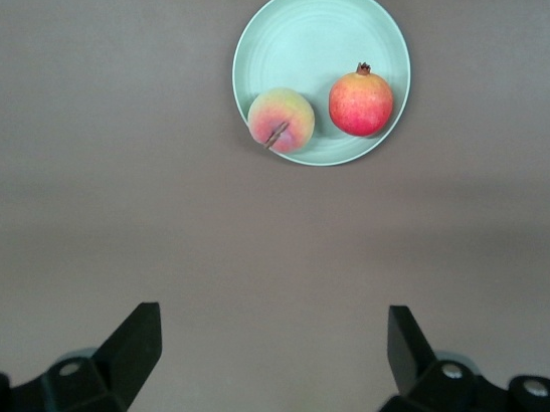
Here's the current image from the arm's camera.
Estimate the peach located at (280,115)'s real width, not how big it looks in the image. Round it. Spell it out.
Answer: eight centimetres
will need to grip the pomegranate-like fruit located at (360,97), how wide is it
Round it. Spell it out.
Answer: eight centimetres
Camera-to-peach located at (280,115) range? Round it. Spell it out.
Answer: forty-six centimetres
